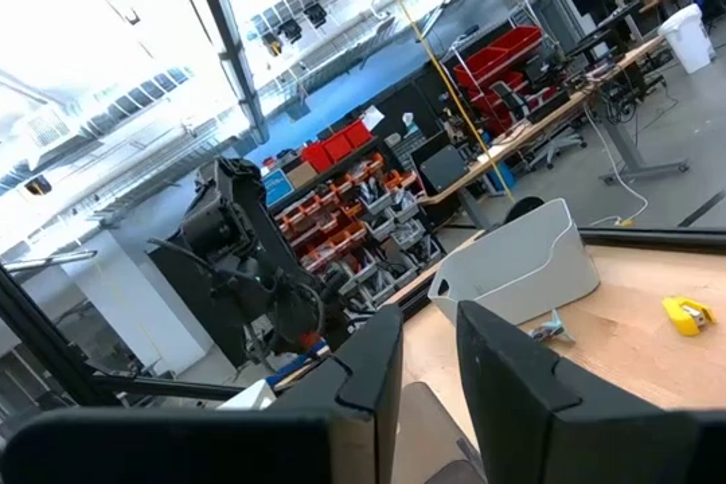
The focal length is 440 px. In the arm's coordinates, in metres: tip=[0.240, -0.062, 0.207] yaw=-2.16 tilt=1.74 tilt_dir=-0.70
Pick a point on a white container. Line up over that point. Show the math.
White container: pixel (534, 287)
Where the gripper would land: below the image
Offset right in the image ~ 0.082 m
Offset up in the image ~ 0.376 m
Image right, in the arm's axes = (cos(yaw), sin(yaw)) = (cos(-2.16), sin(-2.16)) = (-0.556, -0.831)
Image up, in the arm's axes = (-sin(yaw), cos(yaw)) = (0.831, -0.556)
Move = offset right * image right + offset up * image up = 0.082 * (-0.556, -0.831) + 0.376 * (0.831, -0.556) = (0.267, -0.277) m
Goal = tip + move = (0.240, -0.062) + (0.267, -0.277) = (0.507, -0.339) m
Length of the move = sqrt(0.267**2 + (-0.277)**2) = 0.385 m
Lined up to begin with (within 0.02 m)? 0.385 >= 0.02, so no
